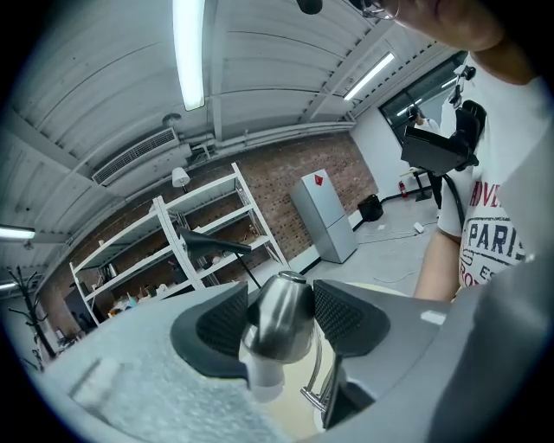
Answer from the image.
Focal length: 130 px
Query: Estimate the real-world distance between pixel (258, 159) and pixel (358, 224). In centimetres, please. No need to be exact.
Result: 268 centimeters
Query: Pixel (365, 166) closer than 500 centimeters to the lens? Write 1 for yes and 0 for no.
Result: 1
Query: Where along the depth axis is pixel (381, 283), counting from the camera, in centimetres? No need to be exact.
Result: 114 centimeters
